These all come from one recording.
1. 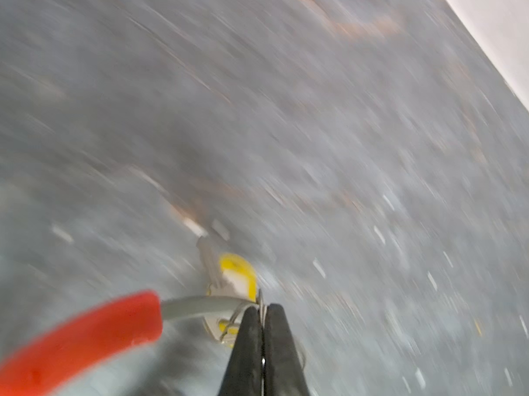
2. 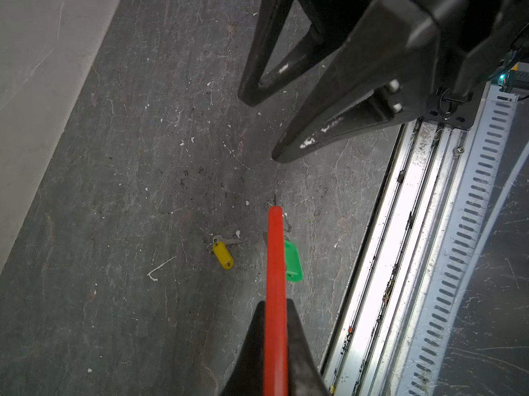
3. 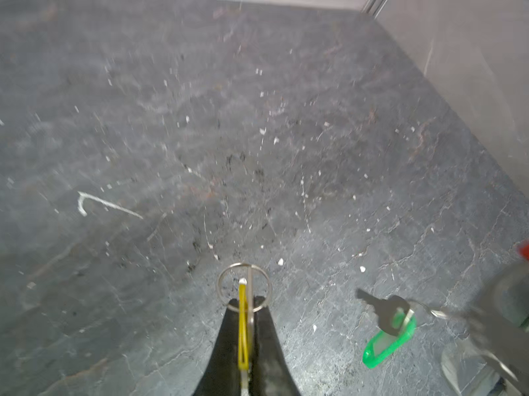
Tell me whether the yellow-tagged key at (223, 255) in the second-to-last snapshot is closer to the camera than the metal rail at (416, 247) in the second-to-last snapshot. No.
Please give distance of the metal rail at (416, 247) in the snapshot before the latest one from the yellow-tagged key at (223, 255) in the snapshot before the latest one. ~11.9 inches.
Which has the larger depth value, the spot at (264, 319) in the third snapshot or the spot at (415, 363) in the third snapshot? The spot at (415, 363) in the third snapshot.
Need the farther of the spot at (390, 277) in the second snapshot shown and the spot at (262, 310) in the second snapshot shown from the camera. The spot at (390, 277) in the second snapshot shown.
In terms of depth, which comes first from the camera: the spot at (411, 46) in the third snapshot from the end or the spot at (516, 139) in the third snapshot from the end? The spot at (411, 46) in the third snapshot from the end.
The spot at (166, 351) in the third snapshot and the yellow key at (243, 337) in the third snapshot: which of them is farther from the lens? The spot at (166, 351) in the third snapshot.
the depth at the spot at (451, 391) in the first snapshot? ~10.5 inches.
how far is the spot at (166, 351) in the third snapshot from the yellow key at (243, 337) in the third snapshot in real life ~6.6 inches.
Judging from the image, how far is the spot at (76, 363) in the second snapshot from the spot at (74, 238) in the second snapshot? ~8.8 inches.
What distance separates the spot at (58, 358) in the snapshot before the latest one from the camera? ~18.9 inches.
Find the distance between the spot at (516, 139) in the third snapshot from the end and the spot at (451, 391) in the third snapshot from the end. ~9.8 inches.
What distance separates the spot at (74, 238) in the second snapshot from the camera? ~19.9 inches.
